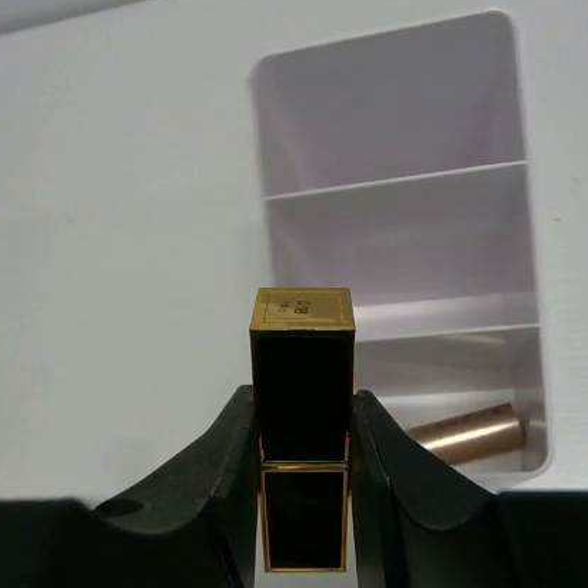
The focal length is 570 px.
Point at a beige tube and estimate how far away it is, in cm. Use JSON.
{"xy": [467, 435], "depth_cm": 23.5}
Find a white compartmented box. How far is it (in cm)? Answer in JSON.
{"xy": [505, 102], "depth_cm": 20.8}
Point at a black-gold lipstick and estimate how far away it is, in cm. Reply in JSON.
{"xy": [304, 386], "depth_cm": 12.4}
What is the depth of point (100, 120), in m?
0.40
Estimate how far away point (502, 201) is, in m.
0.21
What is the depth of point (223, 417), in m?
0.12
